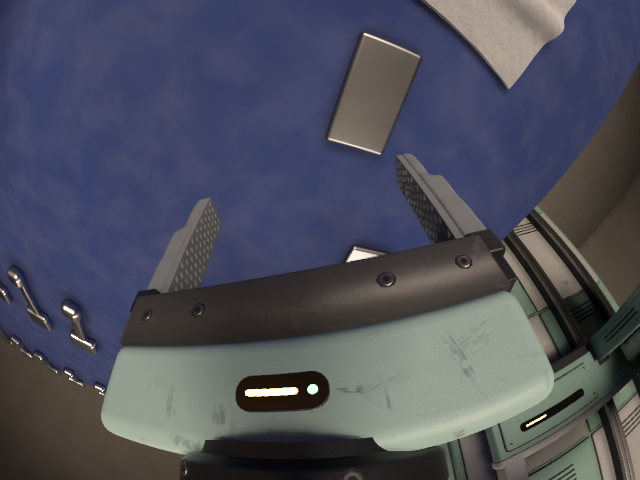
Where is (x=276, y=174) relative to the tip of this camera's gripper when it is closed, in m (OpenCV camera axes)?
(-0.027, -0.025, 0.064)

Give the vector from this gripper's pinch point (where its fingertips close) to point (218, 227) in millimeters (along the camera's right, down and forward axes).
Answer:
(-52, 22, 2)

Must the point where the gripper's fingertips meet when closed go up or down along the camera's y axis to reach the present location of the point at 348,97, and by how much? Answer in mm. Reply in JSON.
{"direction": "up", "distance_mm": 72}

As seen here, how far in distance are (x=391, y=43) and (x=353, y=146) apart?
0.086 m

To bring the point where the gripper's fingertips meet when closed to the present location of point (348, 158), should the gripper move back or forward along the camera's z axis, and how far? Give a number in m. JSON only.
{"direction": "forward", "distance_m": 0.059}

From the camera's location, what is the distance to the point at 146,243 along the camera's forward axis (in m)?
0.251

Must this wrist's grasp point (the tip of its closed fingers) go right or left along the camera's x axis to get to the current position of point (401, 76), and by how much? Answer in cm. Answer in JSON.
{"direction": "right", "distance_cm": 6.9}

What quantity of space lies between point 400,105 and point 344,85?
45mm

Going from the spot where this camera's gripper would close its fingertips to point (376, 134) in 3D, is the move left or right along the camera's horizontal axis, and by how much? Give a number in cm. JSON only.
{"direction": "right", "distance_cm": 5.3}

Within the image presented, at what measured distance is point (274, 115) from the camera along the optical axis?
181mm

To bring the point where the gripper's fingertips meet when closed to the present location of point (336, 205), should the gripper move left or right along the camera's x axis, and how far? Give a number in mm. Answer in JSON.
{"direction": "right", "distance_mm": 25}

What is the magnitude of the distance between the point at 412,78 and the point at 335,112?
6.4 cm

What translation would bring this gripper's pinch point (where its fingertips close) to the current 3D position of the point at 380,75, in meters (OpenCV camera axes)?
(0.053, -0.087, 0.008)

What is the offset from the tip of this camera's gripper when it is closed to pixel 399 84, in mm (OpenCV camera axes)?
(68, -83, 12)

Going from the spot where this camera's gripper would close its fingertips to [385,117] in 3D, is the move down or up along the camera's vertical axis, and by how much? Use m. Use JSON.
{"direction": "up", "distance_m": 0.063}

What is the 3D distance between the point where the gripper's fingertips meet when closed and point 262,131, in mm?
75

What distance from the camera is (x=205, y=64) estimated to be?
148 mm

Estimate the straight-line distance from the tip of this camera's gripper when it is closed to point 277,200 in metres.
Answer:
0.086

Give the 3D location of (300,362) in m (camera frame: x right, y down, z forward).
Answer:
(-0.004, 0.024, 0.048)

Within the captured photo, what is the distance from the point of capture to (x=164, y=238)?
248 mm
